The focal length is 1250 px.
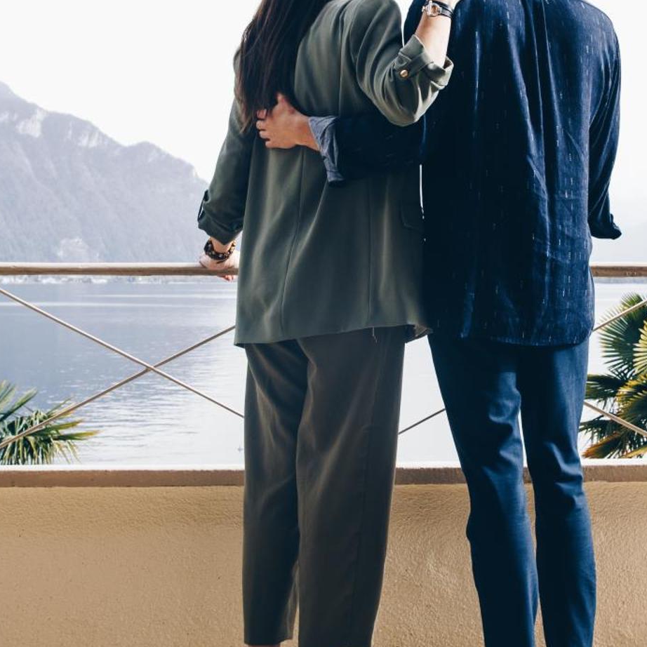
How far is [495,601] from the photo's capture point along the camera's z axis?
2.28m

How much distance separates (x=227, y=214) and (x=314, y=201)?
10.0 inches

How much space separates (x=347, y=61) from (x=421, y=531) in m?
1.02

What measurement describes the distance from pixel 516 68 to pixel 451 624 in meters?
1.18

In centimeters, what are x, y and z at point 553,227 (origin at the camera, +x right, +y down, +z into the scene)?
(41, -17, 221)

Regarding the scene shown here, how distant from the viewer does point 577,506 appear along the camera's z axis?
2.32 m

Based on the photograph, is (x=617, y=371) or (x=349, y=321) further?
(x=617, y=371)

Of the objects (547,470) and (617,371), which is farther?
(617,371)

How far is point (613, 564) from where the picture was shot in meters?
2.66

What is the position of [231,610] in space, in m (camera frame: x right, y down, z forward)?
(-0.19, 0.59, 2.66)

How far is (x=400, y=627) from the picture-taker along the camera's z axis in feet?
8.69

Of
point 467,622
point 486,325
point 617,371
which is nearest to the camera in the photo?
point 486,325

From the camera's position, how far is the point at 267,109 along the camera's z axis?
2285mm

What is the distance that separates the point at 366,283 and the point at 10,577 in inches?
40.6

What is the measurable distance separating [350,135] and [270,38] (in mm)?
305

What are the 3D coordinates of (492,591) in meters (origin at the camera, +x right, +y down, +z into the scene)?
(0.31, 0.48, 2.28)

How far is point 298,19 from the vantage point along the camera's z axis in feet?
7.48

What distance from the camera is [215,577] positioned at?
2.66 metres

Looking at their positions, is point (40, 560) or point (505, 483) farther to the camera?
point (40, 560)

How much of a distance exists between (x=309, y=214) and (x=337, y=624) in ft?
2.43

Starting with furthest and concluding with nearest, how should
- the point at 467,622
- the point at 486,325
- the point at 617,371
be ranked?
the point at 617,371, the point at 467,622, the point at 486,325

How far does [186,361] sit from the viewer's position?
54970mm

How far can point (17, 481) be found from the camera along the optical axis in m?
2.64
